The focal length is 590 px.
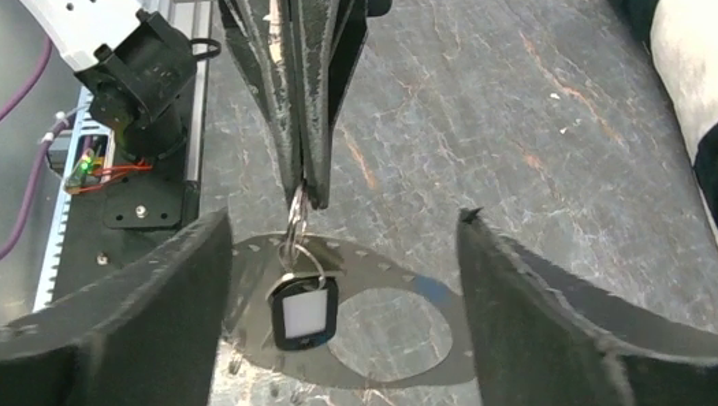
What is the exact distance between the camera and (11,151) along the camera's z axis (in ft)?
1.864

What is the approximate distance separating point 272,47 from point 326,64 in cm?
1.5

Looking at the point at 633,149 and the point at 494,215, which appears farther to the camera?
the point at 633,149

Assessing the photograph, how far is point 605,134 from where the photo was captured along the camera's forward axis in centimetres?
62.8

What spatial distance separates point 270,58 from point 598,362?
0.115 metres

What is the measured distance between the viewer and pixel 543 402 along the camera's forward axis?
0.278 feet

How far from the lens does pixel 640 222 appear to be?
579 millimetres

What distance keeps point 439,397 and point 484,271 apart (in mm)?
399

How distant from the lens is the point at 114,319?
8.0 cm

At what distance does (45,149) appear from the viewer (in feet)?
1.852

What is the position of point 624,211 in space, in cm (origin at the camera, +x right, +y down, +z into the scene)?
(26.0, 0.7, 58.3)

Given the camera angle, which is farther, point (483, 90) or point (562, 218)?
point (483, 90)

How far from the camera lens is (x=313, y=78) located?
156mm

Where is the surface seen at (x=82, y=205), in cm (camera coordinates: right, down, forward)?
(-25.4, 0.2, 54.0)

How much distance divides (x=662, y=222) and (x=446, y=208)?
212 mm

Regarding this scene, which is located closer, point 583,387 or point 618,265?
point 583,387

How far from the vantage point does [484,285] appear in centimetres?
11.7

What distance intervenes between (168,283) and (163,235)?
462 mm

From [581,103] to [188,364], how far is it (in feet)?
2.043

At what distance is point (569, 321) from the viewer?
3.15 inches

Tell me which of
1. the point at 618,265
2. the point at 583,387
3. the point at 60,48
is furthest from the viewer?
the point at 618,265

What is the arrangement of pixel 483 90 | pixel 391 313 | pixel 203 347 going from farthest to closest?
pixel 483 90
pixel 391 313
pixel 203 347

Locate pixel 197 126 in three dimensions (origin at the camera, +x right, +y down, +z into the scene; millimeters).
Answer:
(-165, -79, 598)
